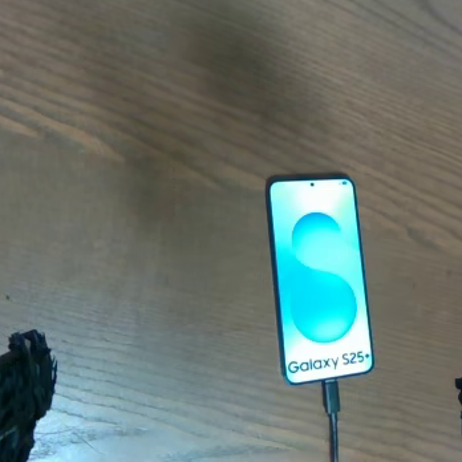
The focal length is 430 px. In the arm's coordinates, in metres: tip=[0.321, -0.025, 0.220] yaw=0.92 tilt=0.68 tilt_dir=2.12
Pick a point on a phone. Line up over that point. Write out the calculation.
Phone: pixel (313, 217)
Going straight down, the gripper lands at: (165, 320)
Error right in the picture ≈ 0.112 m
Error up in the picture ≈ 0.080 m
Picture right, in the arm's axes = (cos(yaw), sin(yaw)) = (cos(0.92), sin(0.92)) = (0.606, 0.796)
Picture up, in the arm's axes = (-sin(yaw), cos(yaw)) = (-0.796, 0.606)
Move = error right * picture right + error up * picture up = 0.112 * (0.606, 0.796) + 0.080 * (-0.796, 0.606) = (0.004, 0.138) m
Goal = tip + move = (0.321, -0.025) + (0.004, 0.138) = (0.325, 0.113) m
Length of the move = sqrt(0.004^2 + 0.138^2) = 0.138 m
Lined up to begin with (within 0.02 m)? 0.138 >= 0.02, so no
